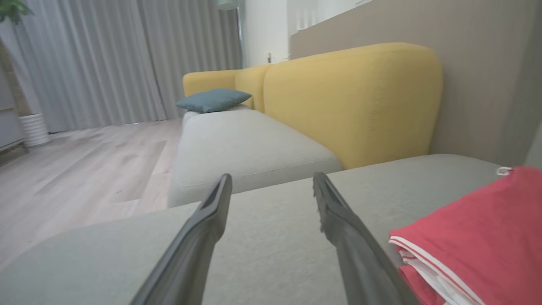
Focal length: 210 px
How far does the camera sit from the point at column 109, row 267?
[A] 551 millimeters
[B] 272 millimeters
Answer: [B]
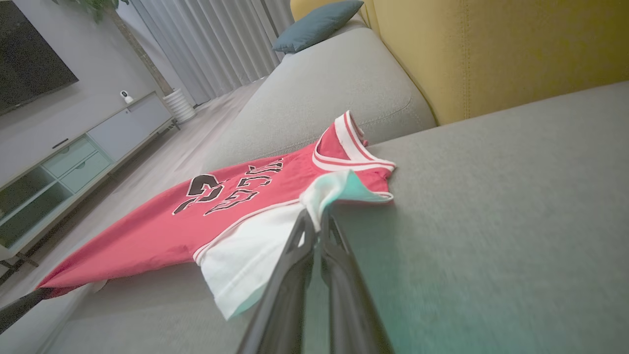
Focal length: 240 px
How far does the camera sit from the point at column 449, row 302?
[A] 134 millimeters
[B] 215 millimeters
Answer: [A]
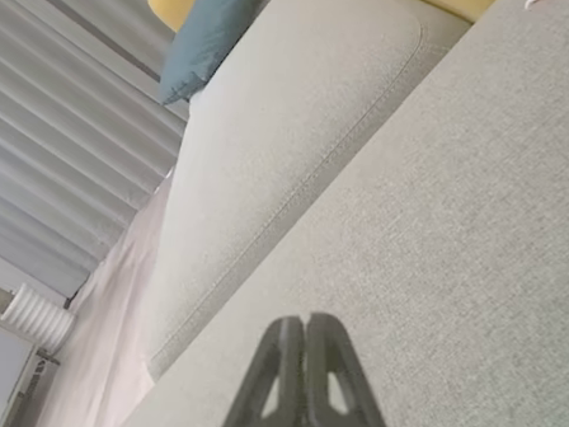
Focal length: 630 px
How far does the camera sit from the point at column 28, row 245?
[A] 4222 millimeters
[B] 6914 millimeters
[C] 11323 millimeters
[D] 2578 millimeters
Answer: [A]
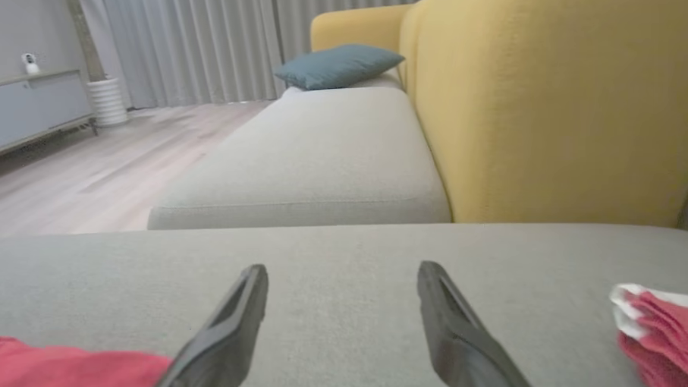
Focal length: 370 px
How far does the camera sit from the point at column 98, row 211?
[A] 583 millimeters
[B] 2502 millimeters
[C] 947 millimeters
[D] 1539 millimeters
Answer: [D]
